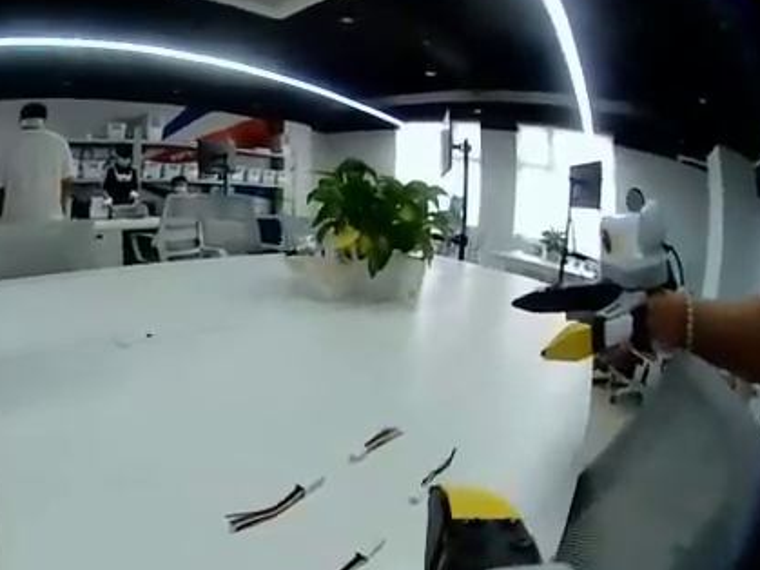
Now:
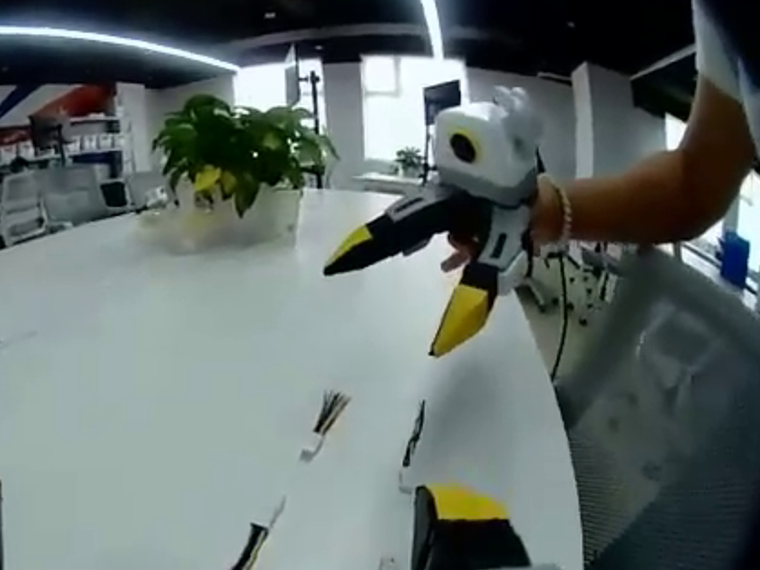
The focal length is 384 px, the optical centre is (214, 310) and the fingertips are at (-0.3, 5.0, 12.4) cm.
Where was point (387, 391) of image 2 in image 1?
[436, 435]
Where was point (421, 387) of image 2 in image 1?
[464, 438]
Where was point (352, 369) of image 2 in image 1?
[417, 414]
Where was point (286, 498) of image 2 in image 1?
[325, 478]
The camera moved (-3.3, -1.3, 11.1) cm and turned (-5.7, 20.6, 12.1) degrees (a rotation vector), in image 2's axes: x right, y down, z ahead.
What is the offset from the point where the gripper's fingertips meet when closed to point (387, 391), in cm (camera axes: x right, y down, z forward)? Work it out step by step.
Match in image 1: (436, 435)
Lens distortion: too large to triangulate
Estimated depth ≈ 29.7 cm
Right of the camera ≈ 14.7 cm
Down from the camera ≈ 6.9 cm
From the fingertips = (right, down, depth) − fingertips = (14.7, 6.9, 29.7) − (-0.3, 5.0, 12.4) = (15.0, 1.9, 17.3) cm
Between the fingers? no
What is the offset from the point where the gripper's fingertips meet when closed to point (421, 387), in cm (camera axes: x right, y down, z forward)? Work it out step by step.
Match in image 1: (464, 438)
Lens distortion: too large to triangulate
Estimated depth ≈ 29.6 cm
Right of the camera ≈ 18.2 cm
Down from the camera ≈ 6.8 cm
From the fingertips = (right, down, depth) − fingertips = (18.2, 6.8, 29.6) − (-0.3, 5.0, 12.4) = (18.5, 1.8, 17.2) cm
Between the fingers? no
